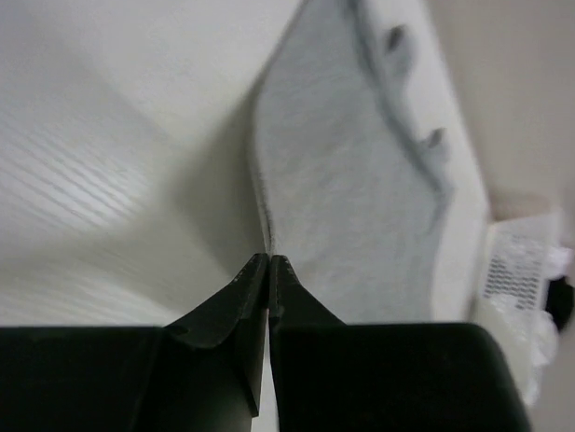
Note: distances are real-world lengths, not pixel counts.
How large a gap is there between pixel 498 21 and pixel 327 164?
1.008 feet

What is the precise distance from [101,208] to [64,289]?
3.9 cm

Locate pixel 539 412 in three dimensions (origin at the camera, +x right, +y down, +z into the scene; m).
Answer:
(0.503, 0.393, 0.723)

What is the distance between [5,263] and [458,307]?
63.1cm

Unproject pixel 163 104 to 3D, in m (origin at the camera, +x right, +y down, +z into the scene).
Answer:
(-0.064, -0.057, 0.185)

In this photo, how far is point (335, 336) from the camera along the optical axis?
0.03m

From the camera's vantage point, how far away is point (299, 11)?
0.26 m

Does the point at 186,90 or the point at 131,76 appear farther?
the point at 186,90

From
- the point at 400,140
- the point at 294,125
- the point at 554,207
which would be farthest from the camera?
the point at 554,207

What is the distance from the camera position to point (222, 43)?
0.21 m

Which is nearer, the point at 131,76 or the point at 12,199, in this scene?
the point at 12,199

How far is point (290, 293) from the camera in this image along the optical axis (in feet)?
0.32

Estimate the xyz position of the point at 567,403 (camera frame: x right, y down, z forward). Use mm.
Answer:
(546, 366, 709)

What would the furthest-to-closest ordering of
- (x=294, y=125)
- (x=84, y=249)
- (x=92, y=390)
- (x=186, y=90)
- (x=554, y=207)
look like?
1. (x=554, y=207)
2. (x=294, y=125)
3. (x=186, y=90)
4. (x=84, y=249)
5. (x=92, y=390)

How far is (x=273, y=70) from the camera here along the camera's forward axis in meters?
0.24

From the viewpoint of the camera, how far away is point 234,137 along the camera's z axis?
22.2 centimetres

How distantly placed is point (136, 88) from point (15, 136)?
0.188ft

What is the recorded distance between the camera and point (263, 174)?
239 millimetres

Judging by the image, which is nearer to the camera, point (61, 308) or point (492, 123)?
point (61, 308)

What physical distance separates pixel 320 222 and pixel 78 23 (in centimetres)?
20.0

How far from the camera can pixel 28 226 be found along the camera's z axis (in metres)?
0.14

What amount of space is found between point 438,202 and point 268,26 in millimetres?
348

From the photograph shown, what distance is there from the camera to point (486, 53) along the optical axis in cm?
46.3
